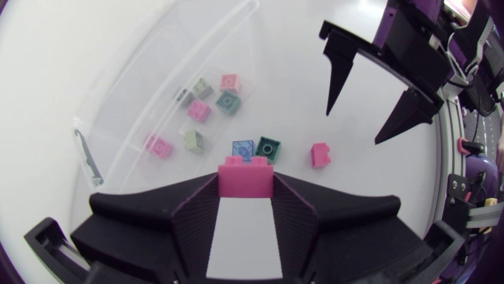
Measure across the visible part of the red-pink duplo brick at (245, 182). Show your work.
Actual span ≈ 2.1 cm
Edge pixels: (245, 162), (245, 197)
Apparent span = 197 - 162 = 35 px
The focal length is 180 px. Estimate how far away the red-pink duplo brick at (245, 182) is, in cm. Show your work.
Depth = focal length × actual span / apparent span = 180 × 2.1 / 35 = 10.8 cm
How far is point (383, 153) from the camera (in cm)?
22.6
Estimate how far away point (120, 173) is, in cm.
12.5
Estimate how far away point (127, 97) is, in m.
0.256
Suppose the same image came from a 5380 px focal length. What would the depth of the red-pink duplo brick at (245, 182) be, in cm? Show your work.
Depth = focal length × actual span / apparent span = 5380 × 2.1 / 35 = 322.8 cm
